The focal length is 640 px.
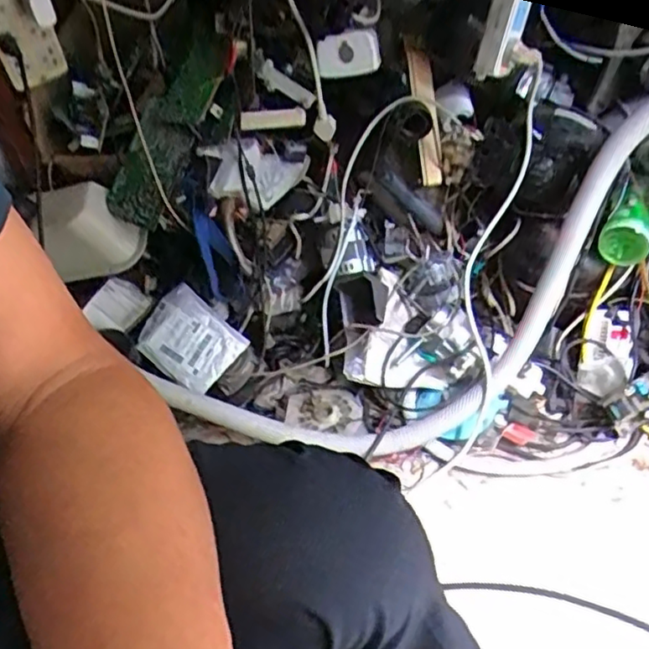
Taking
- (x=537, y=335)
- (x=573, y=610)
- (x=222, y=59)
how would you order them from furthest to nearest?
(x=537, y=335)
(x=222, y=59)
(x=573, y=610)

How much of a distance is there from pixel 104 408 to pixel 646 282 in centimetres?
92.8

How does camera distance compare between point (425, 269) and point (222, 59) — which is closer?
point (222, 59)

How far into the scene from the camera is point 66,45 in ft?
3.243

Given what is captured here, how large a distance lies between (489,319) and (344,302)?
263 mm

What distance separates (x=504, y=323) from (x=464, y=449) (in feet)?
0.802

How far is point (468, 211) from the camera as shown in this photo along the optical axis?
1088 mm

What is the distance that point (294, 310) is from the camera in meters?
1.081

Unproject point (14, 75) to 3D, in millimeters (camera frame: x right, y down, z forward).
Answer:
(-426, -342, 883)

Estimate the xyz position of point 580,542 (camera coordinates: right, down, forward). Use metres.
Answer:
(0.332, 0.283, 0.834)

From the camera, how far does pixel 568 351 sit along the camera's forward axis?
0.987 meters

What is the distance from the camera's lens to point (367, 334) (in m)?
0.981

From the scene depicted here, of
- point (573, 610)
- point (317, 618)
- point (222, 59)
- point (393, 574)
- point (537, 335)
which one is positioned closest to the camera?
point (317, 618)

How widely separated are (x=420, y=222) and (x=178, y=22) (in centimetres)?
49.5

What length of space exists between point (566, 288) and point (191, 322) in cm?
58.1

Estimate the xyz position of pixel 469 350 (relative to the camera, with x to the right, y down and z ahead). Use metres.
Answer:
(0.218, 0.038, 0.962)

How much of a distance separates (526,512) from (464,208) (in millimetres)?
495

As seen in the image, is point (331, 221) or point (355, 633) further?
point (331, 221)

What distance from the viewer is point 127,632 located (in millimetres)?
225

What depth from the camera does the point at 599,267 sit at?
966 millimetres

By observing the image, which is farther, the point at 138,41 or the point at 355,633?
the point at 138,41

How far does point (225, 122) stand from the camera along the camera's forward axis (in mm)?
912

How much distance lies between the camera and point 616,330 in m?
1.004
